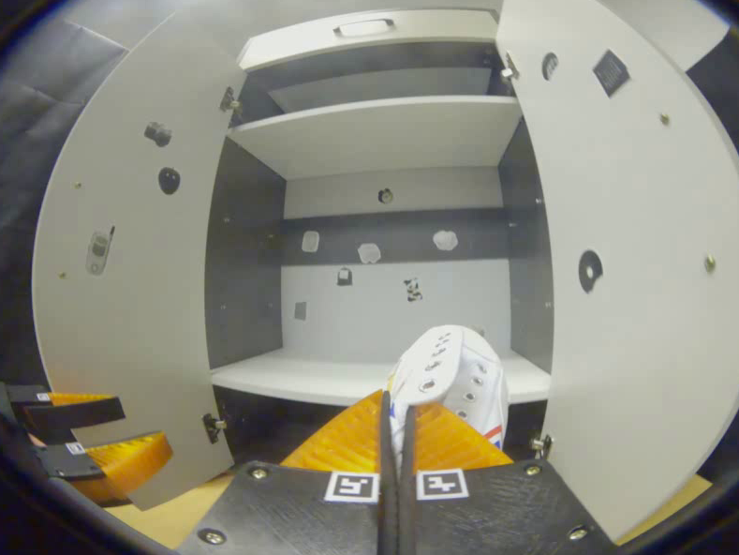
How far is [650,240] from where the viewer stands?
12.9cm

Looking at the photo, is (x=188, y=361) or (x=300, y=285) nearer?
(x=188, y=361)

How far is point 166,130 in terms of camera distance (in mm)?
284

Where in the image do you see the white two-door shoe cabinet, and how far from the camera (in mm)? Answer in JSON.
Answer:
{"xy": [365, 379], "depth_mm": 428}

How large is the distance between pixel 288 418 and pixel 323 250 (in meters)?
0.439

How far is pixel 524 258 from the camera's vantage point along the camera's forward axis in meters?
0.461

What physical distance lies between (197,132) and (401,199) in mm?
441

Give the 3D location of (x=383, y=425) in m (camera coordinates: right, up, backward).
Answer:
(0.005, -0.069, -0.109)

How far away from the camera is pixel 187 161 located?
0.344 metres

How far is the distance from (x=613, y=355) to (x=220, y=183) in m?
0.580

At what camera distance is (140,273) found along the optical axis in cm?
28.1

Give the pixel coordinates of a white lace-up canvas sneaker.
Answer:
(452, 379)

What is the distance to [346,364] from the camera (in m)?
0.528

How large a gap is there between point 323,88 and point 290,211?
0.330 metres

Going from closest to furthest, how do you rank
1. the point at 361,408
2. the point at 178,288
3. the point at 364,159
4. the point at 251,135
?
the point at 361,408
the point at 178,288
the point at 251,135
the point at 364,159

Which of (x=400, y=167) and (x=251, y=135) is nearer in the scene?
(x=251, y=135)

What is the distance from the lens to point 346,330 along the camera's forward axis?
0.643 m

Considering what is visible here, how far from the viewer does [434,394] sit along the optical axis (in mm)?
127

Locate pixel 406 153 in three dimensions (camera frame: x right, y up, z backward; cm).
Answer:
(7.0, 28.2, -54.9)
